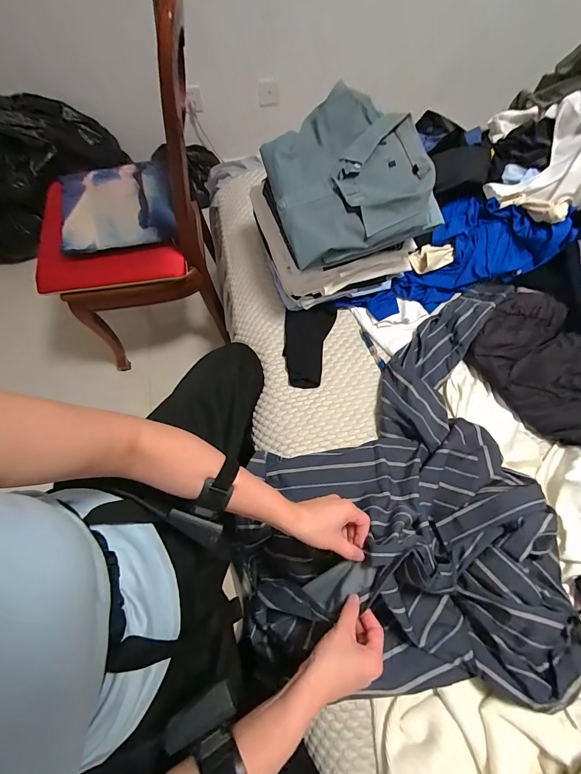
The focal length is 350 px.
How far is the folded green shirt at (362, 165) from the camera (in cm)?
65.6
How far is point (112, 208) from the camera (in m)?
0.89
